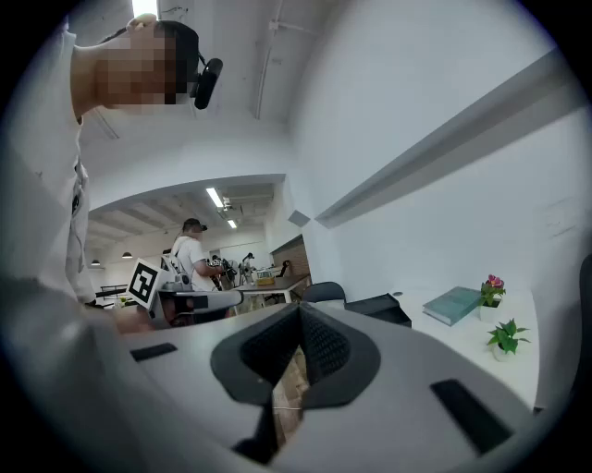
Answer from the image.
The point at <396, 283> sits 81.6 cm from the camera.
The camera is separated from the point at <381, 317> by 50.2 cm.
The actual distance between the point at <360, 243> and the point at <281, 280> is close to 165.2 cm.
